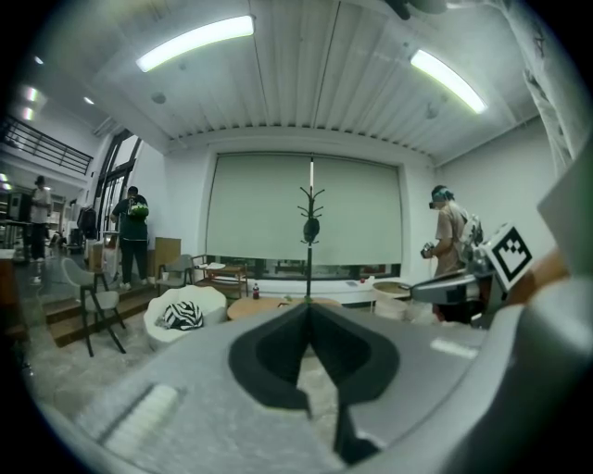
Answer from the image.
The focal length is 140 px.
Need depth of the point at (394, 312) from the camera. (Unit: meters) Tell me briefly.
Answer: That's 1.37 m.
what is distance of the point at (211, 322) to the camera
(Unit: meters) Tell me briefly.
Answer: The depth is 0.97 m.
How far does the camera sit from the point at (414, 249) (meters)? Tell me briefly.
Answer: 1.98 m.
